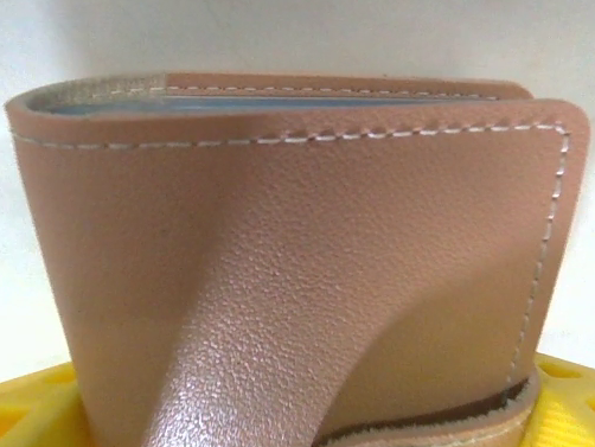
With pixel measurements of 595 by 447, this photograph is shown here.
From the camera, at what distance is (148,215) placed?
0.173ft

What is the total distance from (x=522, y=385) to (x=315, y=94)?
57 mm

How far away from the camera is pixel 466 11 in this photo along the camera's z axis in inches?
2.97

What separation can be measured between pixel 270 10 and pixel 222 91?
0.049 ft

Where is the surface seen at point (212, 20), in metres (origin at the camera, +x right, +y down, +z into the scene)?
(-0.013, -0.032, 0.071)

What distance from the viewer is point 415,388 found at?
6.7 centimetres

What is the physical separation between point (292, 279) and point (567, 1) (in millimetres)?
68

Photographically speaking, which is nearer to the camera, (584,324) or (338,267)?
(338,267)

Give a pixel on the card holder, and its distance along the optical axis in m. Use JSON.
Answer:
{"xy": [301, 273], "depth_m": 0.058}

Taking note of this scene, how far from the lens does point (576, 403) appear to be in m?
0.069

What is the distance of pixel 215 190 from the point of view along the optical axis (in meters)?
0.052

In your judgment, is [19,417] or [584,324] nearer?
[19,417]

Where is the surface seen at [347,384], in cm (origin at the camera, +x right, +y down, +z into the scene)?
(0.7, 2.2, 6.5)

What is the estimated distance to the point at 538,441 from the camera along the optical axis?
76 millimetres

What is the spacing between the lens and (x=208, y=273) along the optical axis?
5.6 centimetres

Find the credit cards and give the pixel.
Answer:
[277, 103]

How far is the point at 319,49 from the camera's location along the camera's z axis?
7.5 cm

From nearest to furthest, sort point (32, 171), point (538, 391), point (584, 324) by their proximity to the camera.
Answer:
1. point (32, 171)
2. point (538, 391)
3. point (584, 324)
